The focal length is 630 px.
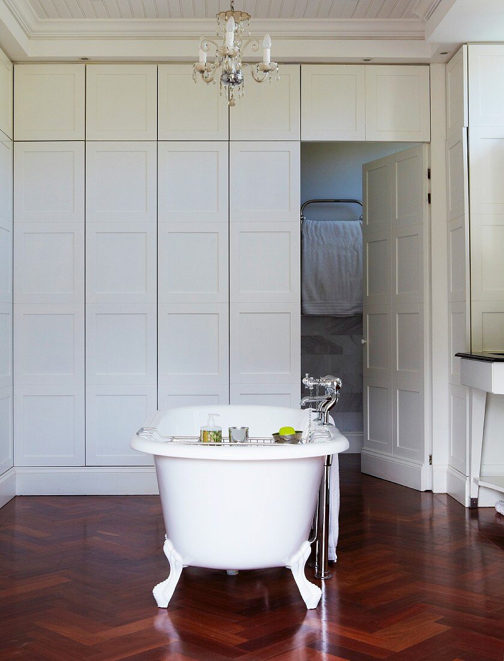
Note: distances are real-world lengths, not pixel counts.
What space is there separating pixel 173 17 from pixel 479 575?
3494 millimetres

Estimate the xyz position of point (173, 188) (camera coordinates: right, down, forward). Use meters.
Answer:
(-0.50, -0.90, 4.04)

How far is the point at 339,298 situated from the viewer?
496cm

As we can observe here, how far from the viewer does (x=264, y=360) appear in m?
4.05

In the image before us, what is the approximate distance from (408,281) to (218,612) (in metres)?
2.64

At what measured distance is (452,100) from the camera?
13.1 feet

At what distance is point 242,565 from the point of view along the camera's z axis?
229 centimetres

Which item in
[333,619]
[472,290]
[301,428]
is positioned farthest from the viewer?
[472,290]

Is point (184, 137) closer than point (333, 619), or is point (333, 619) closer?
point (333, 619)

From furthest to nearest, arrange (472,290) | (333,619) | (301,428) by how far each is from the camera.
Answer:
(472,290)
(301,428)
(333,619)

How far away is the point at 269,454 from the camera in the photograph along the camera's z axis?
2176mm

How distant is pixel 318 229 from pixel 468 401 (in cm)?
194

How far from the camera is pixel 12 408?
4012 millimetres

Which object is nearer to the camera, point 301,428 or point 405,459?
point 301,428

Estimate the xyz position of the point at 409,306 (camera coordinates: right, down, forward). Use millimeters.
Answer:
(1049, -158, 4199)

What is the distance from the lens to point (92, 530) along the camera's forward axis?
3271 millimetres

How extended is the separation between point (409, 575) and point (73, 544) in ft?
5.17

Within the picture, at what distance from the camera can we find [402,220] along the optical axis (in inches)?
168

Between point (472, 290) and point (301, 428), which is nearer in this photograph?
point (301, 428)

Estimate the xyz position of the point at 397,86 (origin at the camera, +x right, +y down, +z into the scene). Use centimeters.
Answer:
(95, -158, 411)

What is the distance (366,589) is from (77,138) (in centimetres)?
314

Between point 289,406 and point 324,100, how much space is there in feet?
6.50

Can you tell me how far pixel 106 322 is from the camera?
4.02 m
